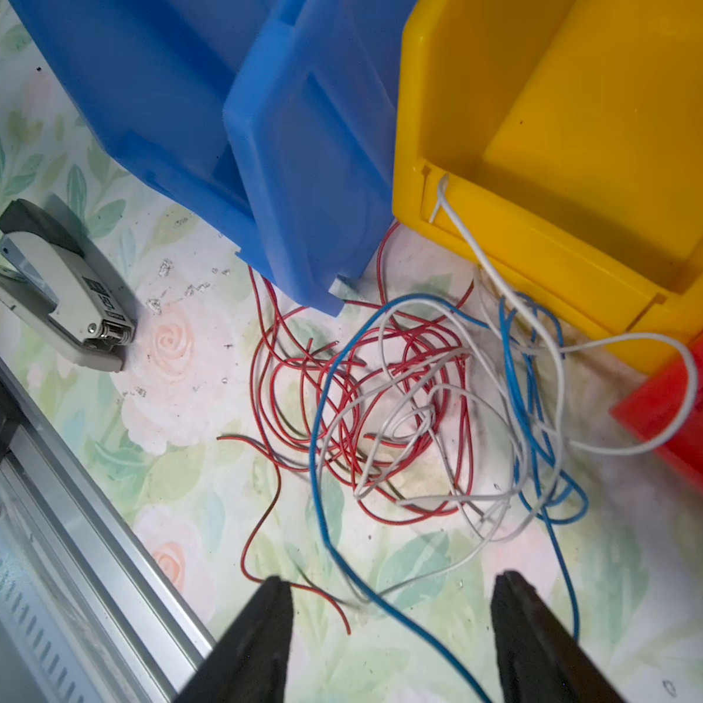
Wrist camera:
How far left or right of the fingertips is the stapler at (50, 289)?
Left 22.7 cm

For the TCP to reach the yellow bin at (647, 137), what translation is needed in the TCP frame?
Right 11.0 cm / up 9.3 cm / forward 12.6 cm

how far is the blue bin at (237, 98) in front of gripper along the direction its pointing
5.6 cm

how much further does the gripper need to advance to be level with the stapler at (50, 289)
19.6 cm

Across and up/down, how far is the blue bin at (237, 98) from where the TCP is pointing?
Left 3.8 cm / up 9.9 cm

